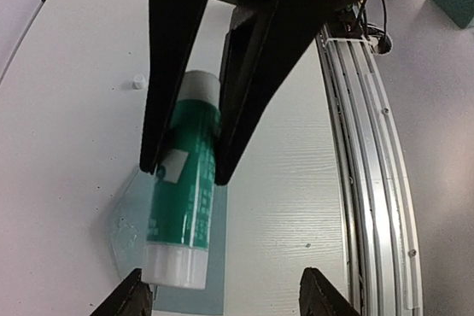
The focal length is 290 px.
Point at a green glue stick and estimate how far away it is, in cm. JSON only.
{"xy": [179, 220], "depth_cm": 7.9}
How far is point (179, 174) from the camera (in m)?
0.086
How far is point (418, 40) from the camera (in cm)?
54.8
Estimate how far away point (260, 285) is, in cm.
35.4
